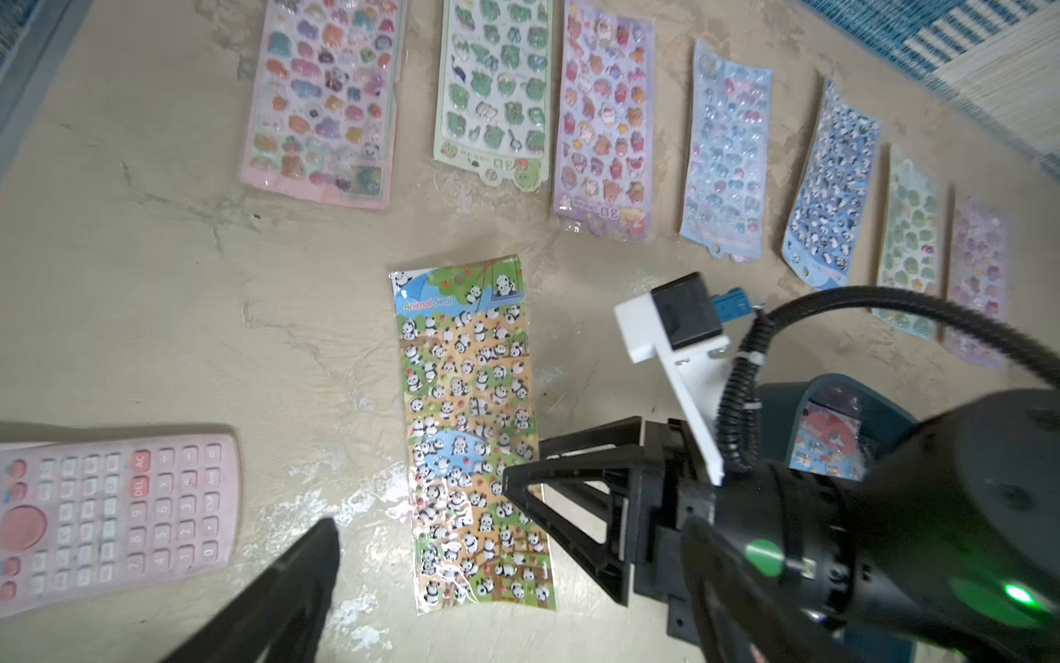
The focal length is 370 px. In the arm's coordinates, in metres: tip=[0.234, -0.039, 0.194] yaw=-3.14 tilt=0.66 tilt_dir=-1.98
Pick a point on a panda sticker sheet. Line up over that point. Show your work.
Panda sticker sheet: pixel (473, 436)
Where the gripper would land: (438, 430)
Offset right in the picture: about 0.026 m
Offset up in the picture: about -0.005 m
Picture right, in the arm's axes = (cos(yaw), sin(yaw)) = (cos(-3.14), sin(-3.14)) = (-1.000, -0.002)
Picture up, in the arm's axes = (-sin(yaw), cos(yaw)) = (0.002, -1.000)
Move = offset right * picture right + offset up * picture up = 0.026 * (-1.000, -0.002) + (-0.005) * (0.002, -1.000) = (-0.026, 0.005) m
Goal = tip + move = (0.234, -0.039) + (-0.026, 0.005) = (0.208, -0.034) m
Length of the move = sqrt((-0.026)^2 + 0.005^2) = 0.026 m
Lined up before the move (within 0.02 m)? 0.026 >= 0.02, so no
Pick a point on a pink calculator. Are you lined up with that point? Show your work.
Pink calculator: pixel (115, 516)
Where the gripper would land: (438, 430)
Offset right in the picture: about -0.177 m
Offset up in the picture: about -0.035 m
Picture right, in the arm's axes = (cos(yaw), sin(yaw)) = (cos(-3.14), sin(-3.14)) = (-1.000, -0.002)
Picture up, in the arm's axes = (-sin(yaw), cos(yaw)) = (0.002, -1.000)
Move = offset right * picture right + offset up * picture up = -0.177 * (-1.000, -0.002) + (-0.035) * (0.002, -1.000) = (0.177, 0.035) m
Goal = tip + move = (0.234, -0.039) + (0.177, 0.035) = (0.411, -0.004) m
Length of the move = sqrt(0.177^2 + 0.035^2) = 0.180 m
Lined up (within 0.02 m)? 0.180 >= 0.02, so no
